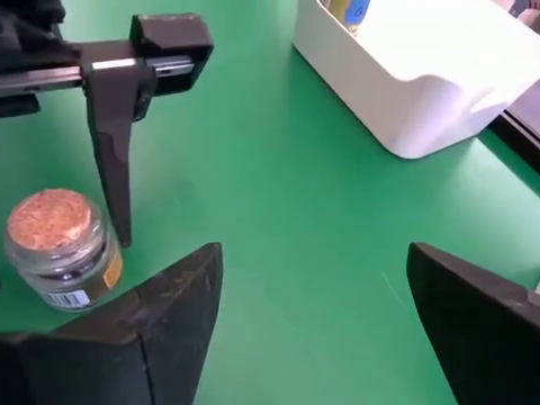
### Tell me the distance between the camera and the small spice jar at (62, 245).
Roughly 0.144 metres.

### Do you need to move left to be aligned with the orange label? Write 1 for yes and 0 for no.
1

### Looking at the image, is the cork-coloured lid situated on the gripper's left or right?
The answer is left.

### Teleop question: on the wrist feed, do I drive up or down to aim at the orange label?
Down, in the image.

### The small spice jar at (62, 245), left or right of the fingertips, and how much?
Just about 0.096 metres left.

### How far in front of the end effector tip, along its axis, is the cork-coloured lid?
0.040 metres more.

